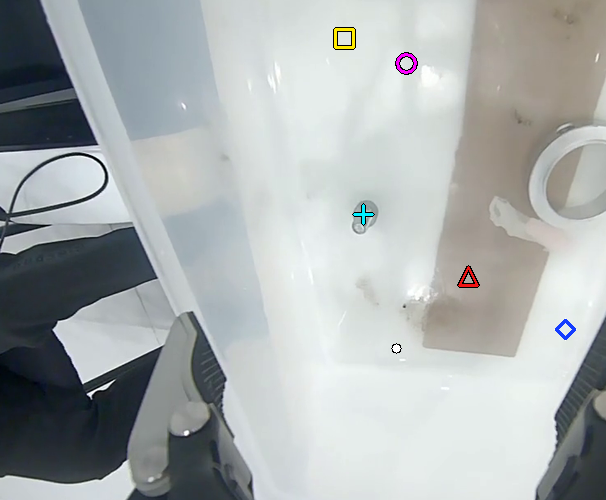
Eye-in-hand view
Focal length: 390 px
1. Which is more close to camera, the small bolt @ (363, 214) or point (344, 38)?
point (344, 38)
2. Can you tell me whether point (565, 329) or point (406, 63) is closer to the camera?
point (406, 63)
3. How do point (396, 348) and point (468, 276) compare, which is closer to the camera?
point (468, 276)
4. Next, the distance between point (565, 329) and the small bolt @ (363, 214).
around 14.5 cm
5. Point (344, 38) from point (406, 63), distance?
around 2.9 cm
